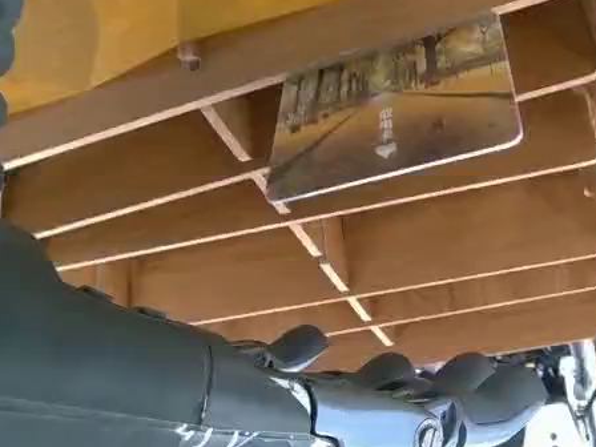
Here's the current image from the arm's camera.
How far away does the card at x=393, y=113 sit from the point where this was shot in centimetres?
~12 cm
what is distance of point x=425, y=226 to the camera
Measure in centimetres.
~22 cm
Checking: how far is point x=479, y=209 from my camera right now in centimetres?
~21 cm
Give the depth of point x=418, y=233 relative to the camera. Measure in centimetres.
~22 cm
Next: point x=564, y=59 or point x=482, y=180, which is closer to the camera?
point x=564, y=59
Camera-to-point x=289, y=48 range in centimetres?
~15 cm
Say the depth of point x=121, y=100. Measure in centimetres.
~17 cm
how far is it point x=482, y=180 to point x=425, y=226
Measure in centimetres.
~5 cm
